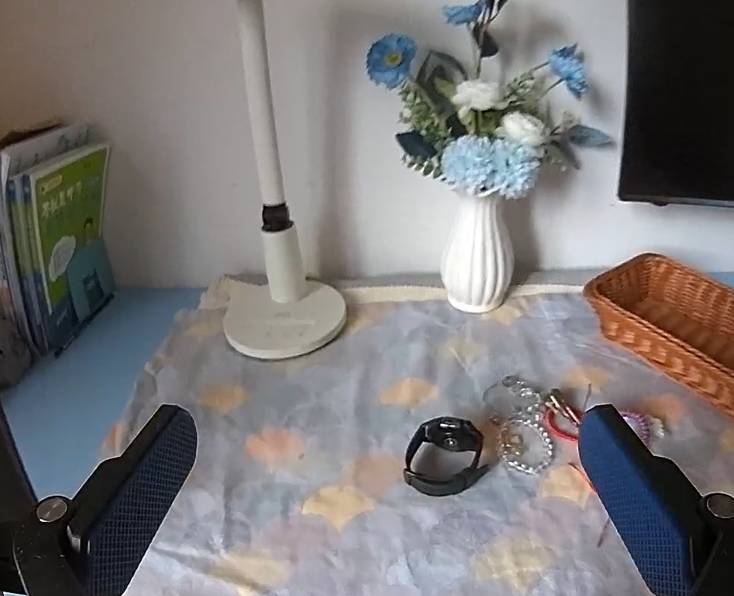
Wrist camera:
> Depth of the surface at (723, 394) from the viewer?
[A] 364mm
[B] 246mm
A
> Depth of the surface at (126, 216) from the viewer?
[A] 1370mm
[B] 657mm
B
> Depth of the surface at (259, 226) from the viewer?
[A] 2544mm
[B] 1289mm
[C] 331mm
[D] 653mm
D
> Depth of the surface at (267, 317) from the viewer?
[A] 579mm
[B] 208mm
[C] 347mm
A
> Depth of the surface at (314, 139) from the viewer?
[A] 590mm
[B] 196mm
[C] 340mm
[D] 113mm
A
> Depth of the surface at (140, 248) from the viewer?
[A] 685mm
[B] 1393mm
A
